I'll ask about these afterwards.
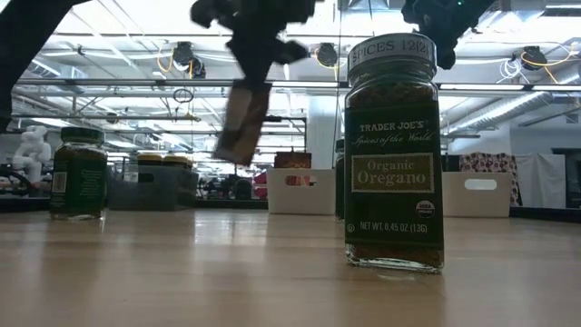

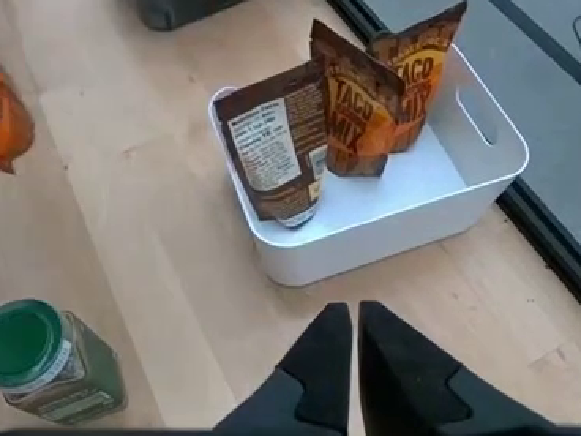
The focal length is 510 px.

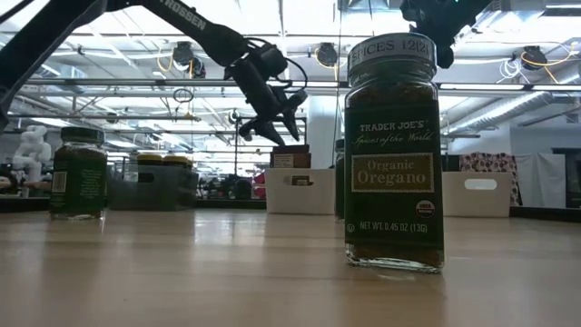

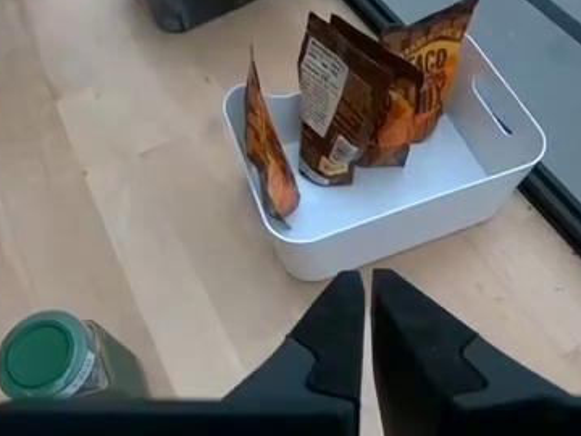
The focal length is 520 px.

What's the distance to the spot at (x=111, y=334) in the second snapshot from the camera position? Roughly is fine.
14 in.
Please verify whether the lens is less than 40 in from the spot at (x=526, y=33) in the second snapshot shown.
No.
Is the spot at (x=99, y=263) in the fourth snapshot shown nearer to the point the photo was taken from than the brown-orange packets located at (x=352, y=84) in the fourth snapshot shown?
No.
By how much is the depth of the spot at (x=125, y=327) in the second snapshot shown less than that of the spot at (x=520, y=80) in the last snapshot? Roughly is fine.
48 in.
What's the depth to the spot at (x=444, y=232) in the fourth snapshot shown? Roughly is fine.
15 in.
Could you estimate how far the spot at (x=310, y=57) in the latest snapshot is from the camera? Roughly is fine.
14 in.
